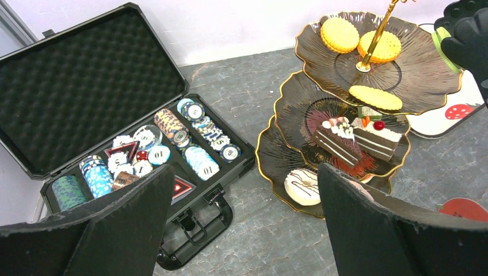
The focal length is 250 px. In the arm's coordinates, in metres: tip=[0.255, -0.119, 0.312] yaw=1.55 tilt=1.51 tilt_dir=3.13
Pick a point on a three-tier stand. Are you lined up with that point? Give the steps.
Three-tier stand: at (429, 72)
Spot straight below the gripper: (256, 261)
Error right in the image ~ 0.196 m
Error up in the image ~ 0.141 m
Image right, in the arm's axes = (cos(yaw), sin(yaw)) = (cos(1.55), sin(1.55)) = (0.021, 1.000)
Image up, in the arm's axes = (-sin(yaw), cos(yaw)) = (-1.000, 0.021)
Move = error right * image right + error up * image up = 0.196 * (0.021, 1.000) + 0.141 * (-1.000, 0.021) = (-0.137, 0.199) m
Target = tip + move = (0.255, -0.119) + (-0.137, 0.199) = (0.118, 0.080) m
Distance to move = sqrt((-0.137)**2 + 0.199**2) = 0.242 m
Lined up (within 0.02 m)? 0.242 >= 0.02, so no
